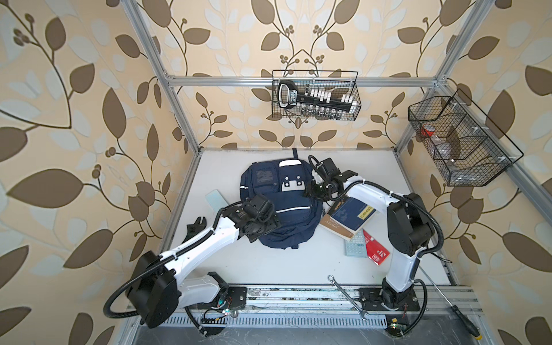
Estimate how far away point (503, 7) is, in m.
0.676
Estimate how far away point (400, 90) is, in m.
0.993
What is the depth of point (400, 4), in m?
0.739
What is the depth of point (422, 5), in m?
0.739
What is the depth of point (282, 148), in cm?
127.2
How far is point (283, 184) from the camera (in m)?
1.018
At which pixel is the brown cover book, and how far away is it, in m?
(329, 224), 0.911 m
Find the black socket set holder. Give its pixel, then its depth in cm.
(317, 104), 87.6 cm
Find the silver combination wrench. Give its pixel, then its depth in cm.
(331, 277), 79.7 cm
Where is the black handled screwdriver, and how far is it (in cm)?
(471, 327), 68.2 cm
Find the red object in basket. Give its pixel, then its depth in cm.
(427, 131), 82.3 cm
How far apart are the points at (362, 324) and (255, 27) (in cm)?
111.9
